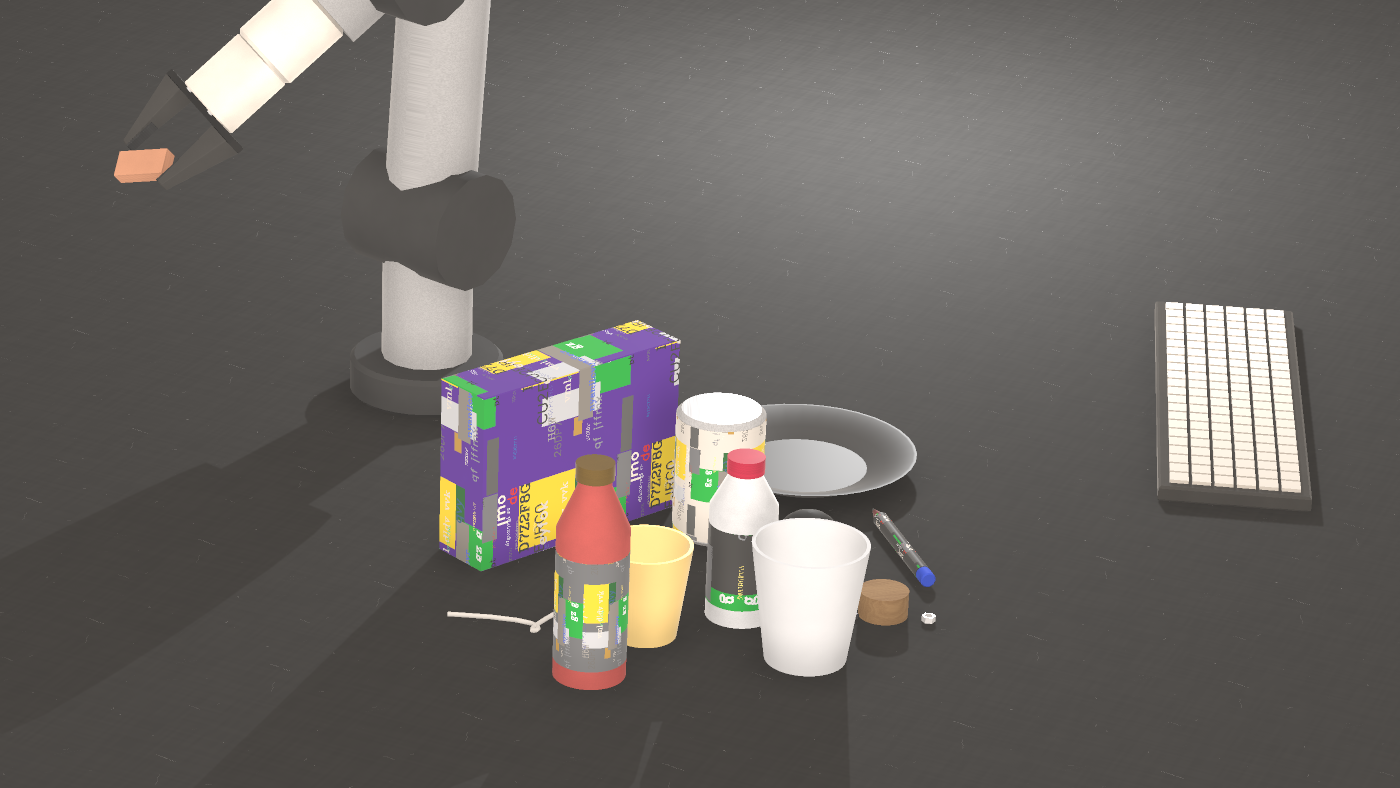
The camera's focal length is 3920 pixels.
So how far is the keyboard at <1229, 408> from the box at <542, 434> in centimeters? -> 69 centimetres
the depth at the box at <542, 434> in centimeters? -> 315 centimetres
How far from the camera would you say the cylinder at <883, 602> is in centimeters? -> 309 centimetres
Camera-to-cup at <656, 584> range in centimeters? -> 301 centimetres
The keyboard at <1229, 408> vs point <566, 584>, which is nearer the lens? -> Point <566, 584>
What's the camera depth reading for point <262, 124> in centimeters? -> 413 centimetres
